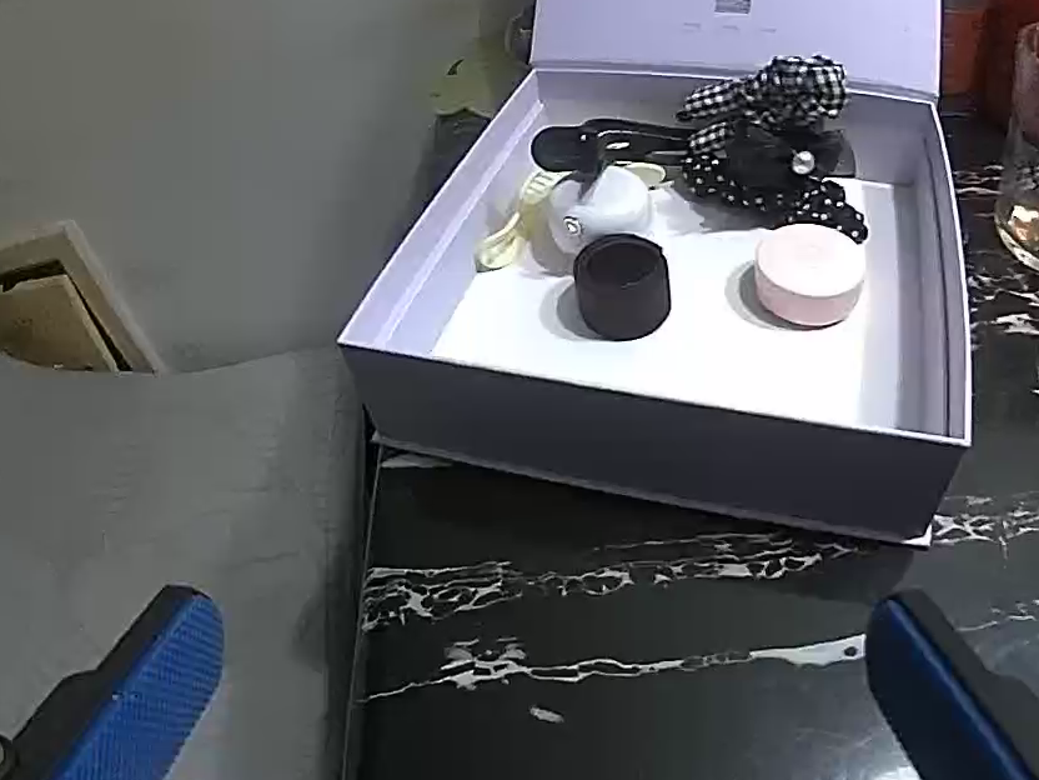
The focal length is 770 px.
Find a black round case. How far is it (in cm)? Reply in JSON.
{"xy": [623, 286], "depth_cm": 32.3}
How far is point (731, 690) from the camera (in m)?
0.229
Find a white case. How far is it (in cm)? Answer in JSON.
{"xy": [601, 211], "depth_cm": 34.8}
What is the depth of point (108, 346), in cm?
81.0
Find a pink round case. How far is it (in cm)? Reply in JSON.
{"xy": [811, 276], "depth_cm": 32.0}
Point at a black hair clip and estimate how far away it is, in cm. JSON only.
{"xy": [611, 143], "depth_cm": 37.9}
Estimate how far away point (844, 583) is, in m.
0.248
